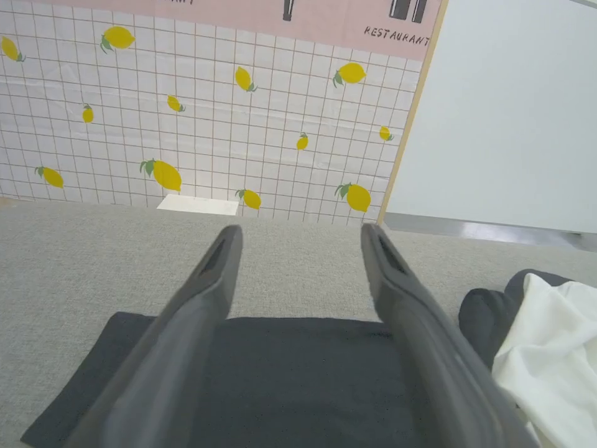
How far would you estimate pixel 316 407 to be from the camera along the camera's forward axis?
210 mm

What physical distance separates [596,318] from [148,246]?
0.46m

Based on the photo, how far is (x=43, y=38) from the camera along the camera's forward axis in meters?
0.71

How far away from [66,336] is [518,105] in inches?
54.02

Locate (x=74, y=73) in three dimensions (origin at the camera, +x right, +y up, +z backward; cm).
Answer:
(-59.4, 39.9, -76.3)

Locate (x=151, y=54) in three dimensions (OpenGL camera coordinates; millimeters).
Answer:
(-382, 440, -758)

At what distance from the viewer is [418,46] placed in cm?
79.6

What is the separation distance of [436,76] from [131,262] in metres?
1.08

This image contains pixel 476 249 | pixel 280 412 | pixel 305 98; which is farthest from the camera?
pixel 305 98

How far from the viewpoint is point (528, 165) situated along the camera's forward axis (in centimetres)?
119.3

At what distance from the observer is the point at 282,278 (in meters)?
0.33

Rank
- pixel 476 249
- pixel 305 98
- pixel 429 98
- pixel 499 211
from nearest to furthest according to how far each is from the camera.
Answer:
pixel 476 249
pixel 305 98
pixel 429 98
pixel 499 211

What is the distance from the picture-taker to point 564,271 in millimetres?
445

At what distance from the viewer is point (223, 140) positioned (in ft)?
2.90

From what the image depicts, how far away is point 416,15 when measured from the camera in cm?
76.4

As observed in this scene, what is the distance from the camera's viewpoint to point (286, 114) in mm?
857

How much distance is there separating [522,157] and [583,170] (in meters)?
0.29

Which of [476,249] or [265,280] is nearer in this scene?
[265,280]

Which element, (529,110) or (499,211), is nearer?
(529,110)

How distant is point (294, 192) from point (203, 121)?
1.125 feet

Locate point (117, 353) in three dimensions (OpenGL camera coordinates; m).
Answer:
(-0.132, -0.094, -0.218)

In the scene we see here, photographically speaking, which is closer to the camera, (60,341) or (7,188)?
(60,341)

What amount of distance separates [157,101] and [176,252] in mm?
655
